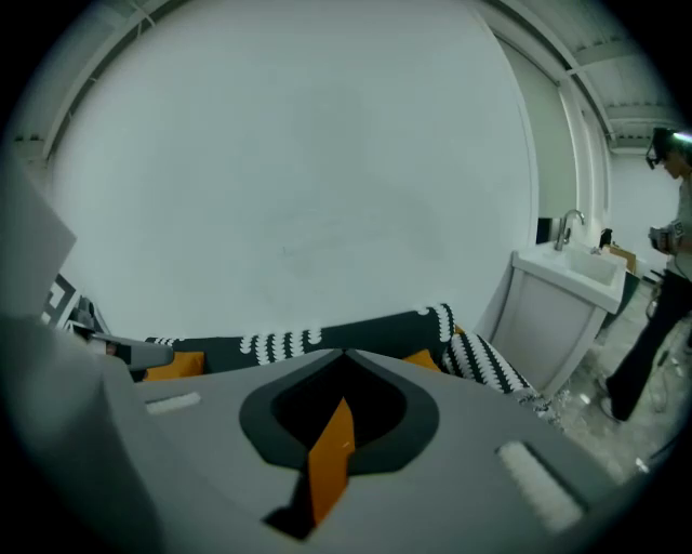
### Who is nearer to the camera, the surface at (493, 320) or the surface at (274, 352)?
The surface at (274, 352).

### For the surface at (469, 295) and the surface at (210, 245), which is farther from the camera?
The surface at (469, 295).

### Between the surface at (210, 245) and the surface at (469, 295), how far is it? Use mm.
About 1011 millimeters.

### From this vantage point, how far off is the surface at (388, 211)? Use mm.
About 466 millimeters.

